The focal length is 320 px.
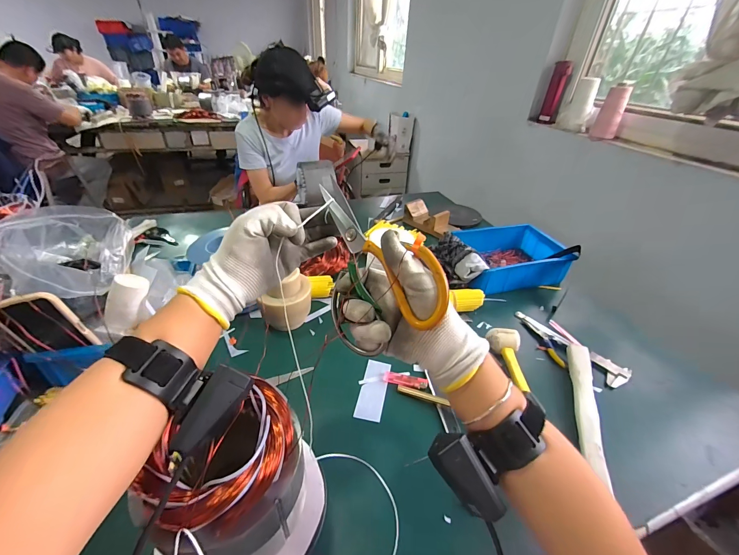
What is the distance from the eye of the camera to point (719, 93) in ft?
2.514

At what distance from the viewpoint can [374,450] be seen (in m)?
0.483

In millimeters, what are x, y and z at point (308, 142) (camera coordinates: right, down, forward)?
(-256, -569, 1329)

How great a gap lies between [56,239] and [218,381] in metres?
0.533

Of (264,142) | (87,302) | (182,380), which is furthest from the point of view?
(264,142)

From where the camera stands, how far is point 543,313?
770 millimetres

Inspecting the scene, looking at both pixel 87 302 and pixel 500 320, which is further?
pixel 500 320

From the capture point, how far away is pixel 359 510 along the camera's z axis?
0.411 m

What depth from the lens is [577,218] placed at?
1.560 metres

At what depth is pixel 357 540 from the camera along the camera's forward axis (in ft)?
1.269

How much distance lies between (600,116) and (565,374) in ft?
3.526

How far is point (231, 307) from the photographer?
0.981 ft

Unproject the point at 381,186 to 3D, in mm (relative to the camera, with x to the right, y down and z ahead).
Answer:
(103, -815, 2817)

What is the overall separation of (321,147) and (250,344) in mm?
1262

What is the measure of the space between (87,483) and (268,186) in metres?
1.278

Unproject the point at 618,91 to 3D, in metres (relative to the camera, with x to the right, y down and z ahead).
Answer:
(0.865, -0.647, 1.098)

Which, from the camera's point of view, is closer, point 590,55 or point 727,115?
point 727,115

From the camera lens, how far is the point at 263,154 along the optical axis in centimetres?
125.2

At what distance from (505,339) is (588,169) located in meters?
1.234

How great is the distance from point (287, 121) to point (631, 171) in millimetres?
1310

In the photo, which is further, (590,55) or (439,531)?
(590,55)

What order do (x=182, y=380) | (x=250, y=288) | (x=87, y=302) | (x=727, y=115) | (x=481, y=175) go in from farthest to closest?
(x=481, y=175)
(x=727, y=115)
(x=87, y=302)
(x=250, y=288)
(x=182, y=380)

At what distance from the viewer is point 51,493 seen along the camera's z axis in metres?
0.179
